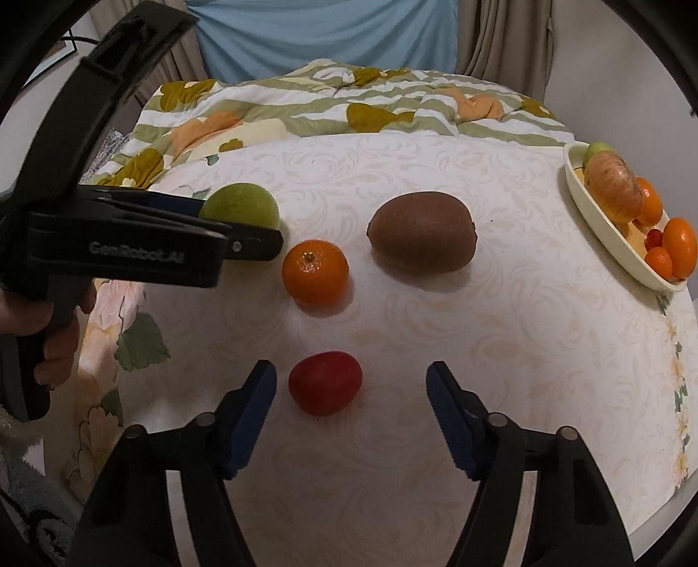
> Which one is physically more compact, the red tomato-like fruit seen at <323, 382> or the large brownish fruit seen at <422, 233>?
the red tomato-like fruit
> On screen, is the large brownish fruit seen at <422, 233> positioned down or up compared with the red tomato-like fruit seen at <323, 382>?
up
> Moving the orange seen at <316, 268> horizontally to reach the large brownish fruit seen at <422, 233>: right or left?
right
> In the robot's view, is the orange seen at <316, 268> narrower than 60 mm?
yep
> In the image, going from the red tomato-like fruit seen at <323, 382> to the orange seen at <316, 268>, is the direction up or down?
up
